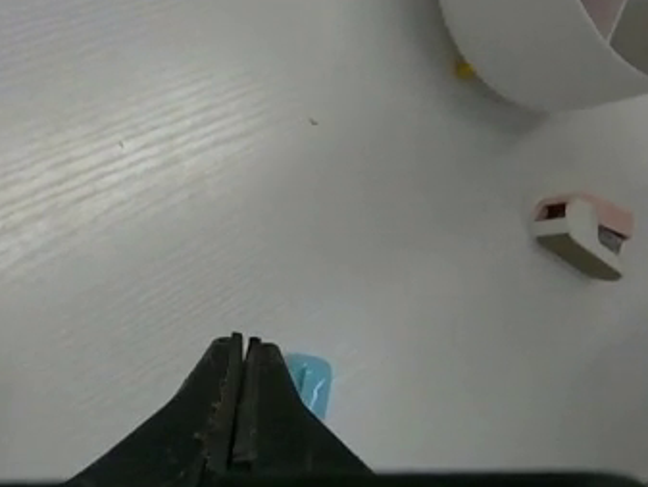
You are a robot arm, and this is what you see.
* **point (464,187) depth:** 42.0 centimetres
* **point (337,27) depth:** 38.0 centimetres
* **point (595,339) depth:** 46.8 centimetres
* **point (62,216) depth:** 29.8 centimetres
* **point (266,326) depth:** 34.5 centimetres
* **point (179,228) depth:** 32.6 centimetres
